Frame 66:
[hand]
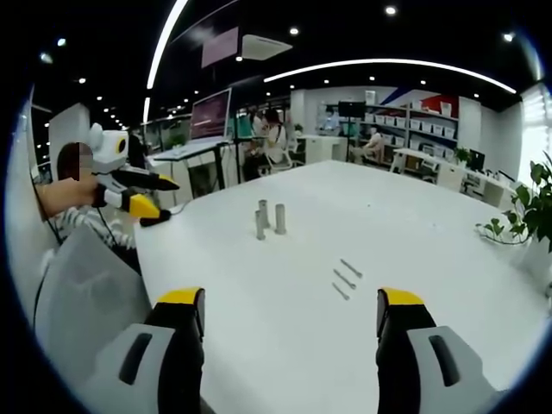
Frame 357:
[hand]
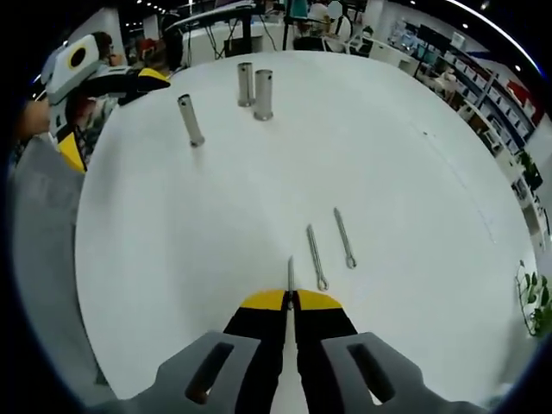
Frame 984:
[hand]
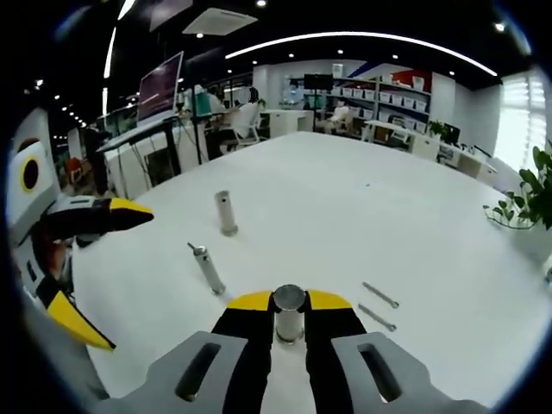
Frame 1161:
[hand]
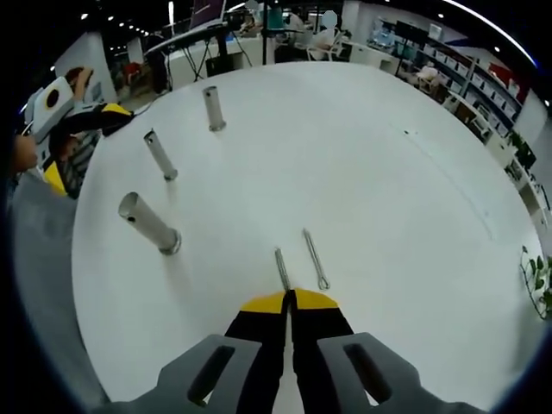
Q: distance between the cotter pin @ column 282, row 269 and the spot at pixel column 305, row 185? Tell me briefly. approx 3.4 inches
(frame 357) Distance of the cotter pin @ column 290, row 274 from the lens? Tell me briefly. It's roughly 5.0 inches from the lens.
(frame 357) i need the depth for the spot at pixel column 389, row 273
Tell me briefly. Close to 5.2 inches.
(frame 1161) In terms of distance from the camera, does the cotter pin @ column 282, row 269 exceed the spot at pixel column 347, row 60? No
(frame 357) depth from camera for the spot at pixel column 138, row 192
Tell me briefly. The depth is 5.9 inches.
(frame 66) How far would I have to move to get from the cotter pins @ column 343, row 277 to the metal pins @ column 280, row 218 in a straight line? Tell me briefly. It comes to 7.0 inches.
